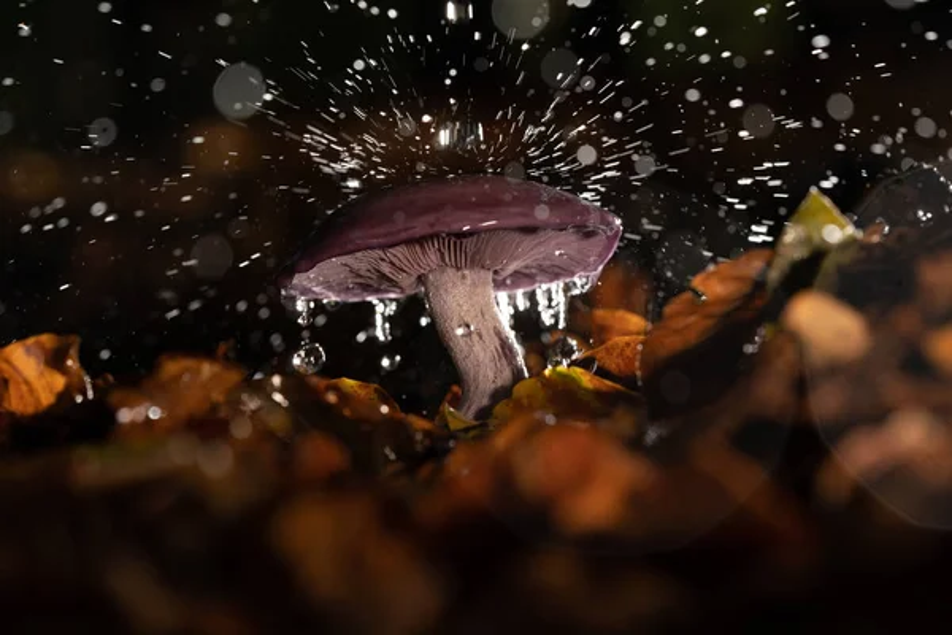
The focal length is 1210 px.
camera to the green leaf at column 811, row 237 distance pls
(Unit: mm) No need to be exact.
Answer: 294 millimetres
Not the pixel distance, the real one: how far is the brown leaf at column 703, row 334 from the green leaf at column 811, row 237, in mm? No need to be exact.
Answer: 35 millimetres
